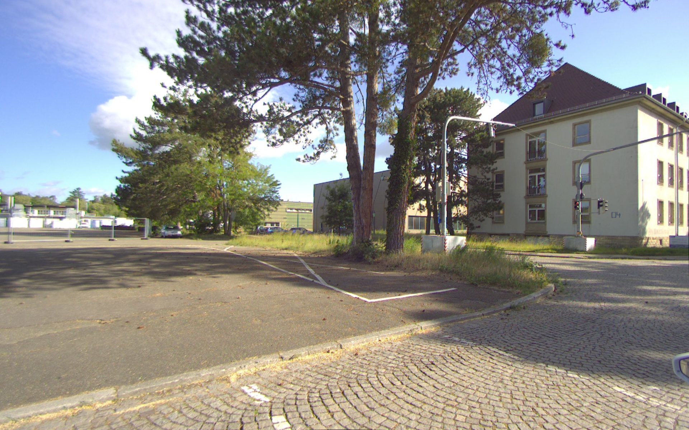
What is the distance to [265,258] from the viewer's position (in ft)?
39.8

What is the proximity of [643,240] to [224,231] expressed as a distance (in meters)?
41.2

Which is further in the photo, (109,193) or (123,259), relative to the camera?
(109,193)

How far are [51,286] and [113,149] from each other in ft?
141

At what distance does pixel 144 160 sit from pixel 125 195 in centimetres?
738

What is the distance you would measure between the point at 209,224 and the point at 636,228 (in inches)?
1653

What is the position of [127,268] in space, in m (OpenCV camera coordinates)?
(-5.77, 1.30, 9.30)

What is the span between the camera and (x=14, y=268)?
877 cm

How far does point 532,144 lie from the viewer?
38418 mm

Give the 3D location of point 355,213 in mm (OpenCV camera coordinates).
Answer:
(329, -161, 13990)

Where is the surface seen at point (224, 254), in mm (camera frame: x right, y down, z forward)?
(-4459, 1302, 12875)

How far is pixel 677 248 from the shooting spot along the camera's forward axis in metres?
24.9

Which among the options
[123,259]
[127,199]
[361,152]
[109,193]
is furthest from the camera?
[109,193]

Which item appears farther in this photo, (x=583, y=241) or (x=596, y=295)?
(x=583, y=241)

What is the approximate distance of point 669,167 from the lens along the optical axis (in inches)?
1347

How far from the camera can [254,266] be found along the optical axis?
10.3 metres

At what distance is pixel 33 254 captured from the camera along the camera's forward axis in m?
11.5

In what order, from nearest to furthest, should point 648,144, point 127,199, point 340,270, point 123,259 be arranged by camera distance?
point 340,270 → point 123,259 → point 648,144 → point 127,199

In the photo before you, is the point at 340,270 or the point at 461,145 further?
the point at 461,145

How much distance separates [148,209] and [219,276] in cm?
3902

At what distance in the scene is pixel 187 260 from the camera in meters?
11.1

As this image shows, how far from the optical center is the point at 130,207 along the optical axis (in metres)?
45.3

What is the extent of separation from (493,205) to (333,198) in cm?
1909
